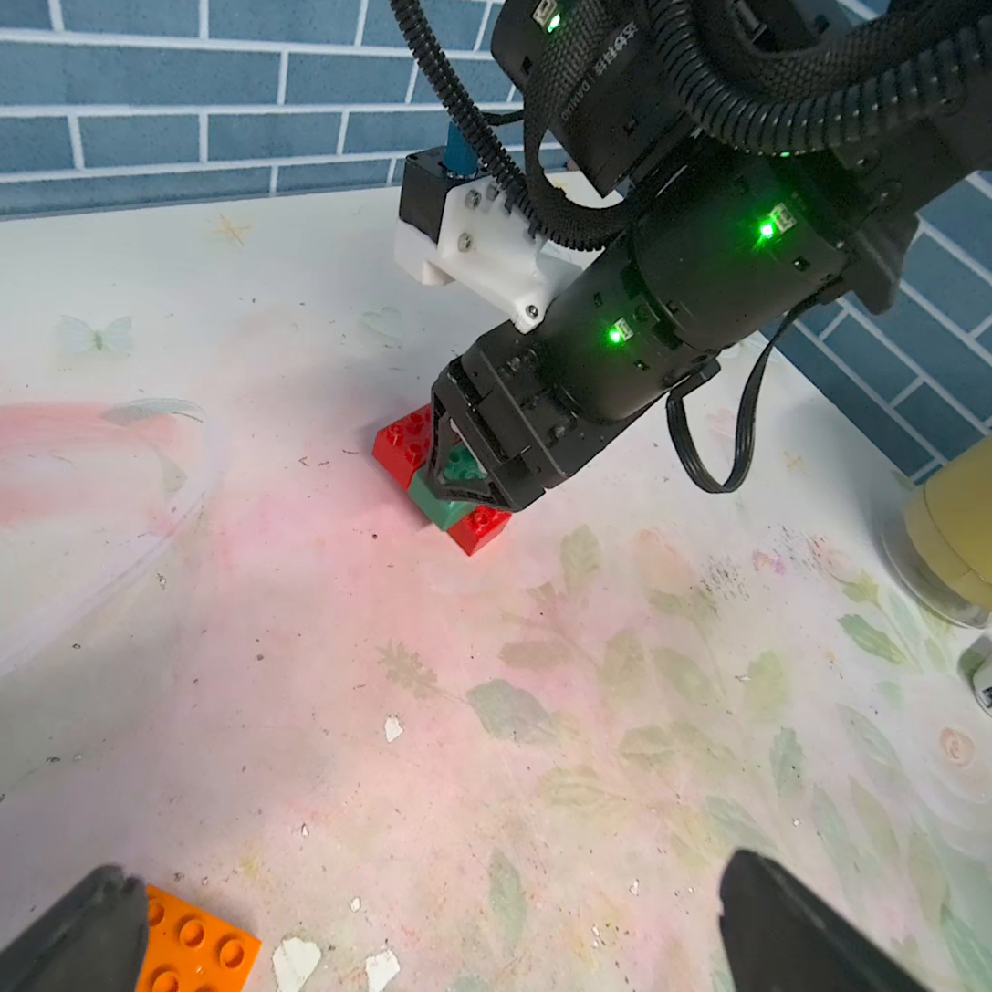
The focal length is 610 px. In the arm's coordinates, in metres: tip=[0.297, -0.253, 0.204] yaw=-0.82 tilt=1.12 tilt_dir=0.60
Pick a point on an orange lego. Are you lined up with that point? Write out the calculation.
Orange lego: at (198, 965)
Going straight down, the gripper lands at: (289, 949)
Error right in the picture ≈ -0.033 m
Error up in the picture ≈ -0.006 m
Picture right, in the arm's axes = (cos(yaw), sin(yaw)) = (cos(-0.82), sin(-0.82)) = (0.682, -0.731)
Picture up, in the arm's axes = (-sin(yaw), cos(yaw)) = (0.731, 0.682)
Move = error right × picture right + error up × picture up = -0.033 × (0.682, -0.731) + (-0.006) × (0.731, 0.682) = (-0.027, 0.020) m
New position = tip + move = (0.297, -0.253) + (-0.027, 0.020) = (0.270, -0.233) m
Length of the move = √((-0.027)² + 0.020²) = 0.034 m
Lined up (within 0.02 m)? 0.034 ≥ 0.02, so no
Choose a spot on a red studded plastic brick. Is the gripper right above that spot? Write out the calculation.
Red studded plastic brick: at (399, 458)
Going straight down, the gripper lands at: (289, 949)
Error right in the picture ≈ 0.029 m
Error up in the picture ≈ 0.220 m
Picture right, in the arm's axes = (cos(yaw), sin(yaw)) = (cos(-0.82), sin(-0.82)) = (0.682, -0.731)
Picture up, in the arm's axes = (-sin(yaw), cos(yaw)) = (0.731, 0.682)
Move = error right × picture right + error up × picture up = 0.029 × (0.682, -0.731) + 0.220 × (0.731, 0.682) = (0.181, 0.129) m
New position = tip + move = (0.297, -0.253) + (0.181, 0.129) = (0.478, -0.124) m
Length of the move = √(0.181² + 0.129²) = 0.222 m
Lined up (within 0.02 m)? 0.222 ≥ 0.02, so no
